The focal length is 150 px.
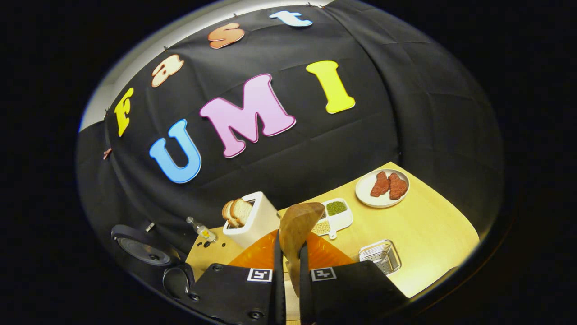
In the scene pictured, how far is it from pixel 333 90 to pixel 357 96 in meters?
0.141

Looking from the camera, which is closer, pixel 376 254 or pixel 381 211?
pixel 376 254

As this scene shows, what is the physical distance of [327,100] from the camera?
0.605 m

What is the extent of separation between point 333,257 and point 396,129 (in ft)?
3.192

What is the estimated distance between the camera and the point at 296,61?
1.703ft

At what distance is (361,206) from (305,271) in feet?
1.497

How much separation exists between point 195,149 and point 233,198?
1.087 feet

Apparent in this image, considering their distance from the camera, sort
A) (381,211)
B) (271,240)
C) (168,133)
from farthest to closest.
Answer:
(168,133)
(381,211)
(271,240)

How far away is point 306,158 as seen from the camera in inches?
26.63

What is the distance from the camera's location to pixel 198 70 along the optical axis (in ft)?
1.420

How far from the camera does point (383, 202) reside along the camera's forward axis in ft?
1.292

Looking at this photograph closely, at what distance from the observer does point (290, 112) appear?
1.956 feet

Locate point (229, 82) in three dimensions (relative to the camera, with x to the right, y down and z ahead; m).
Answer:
(-0.268, -0.415, 0.500)

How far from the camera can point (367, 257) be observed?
0.213m

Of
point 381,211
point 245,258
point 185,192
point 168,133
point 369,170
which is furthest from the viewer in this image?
point 369,170

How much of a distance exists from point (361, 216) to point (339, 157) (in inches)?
15.06

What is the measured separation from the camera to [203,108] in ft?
1.675

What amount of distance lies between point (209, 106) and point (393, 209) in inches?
32.80

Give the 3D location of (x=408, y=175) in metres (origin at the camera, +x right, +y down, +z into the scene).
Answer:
(0.468, 0.045, 0.428)

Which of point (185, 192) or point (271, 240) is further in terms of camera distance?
point (185, 192)

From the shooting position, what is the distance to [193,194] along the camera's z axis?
63.2 centimetres

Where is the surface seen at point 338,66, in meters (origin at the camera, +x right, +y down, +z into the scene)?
(0.250, -0.583, 0.550)

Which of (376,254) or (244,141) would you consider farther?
(244,141)
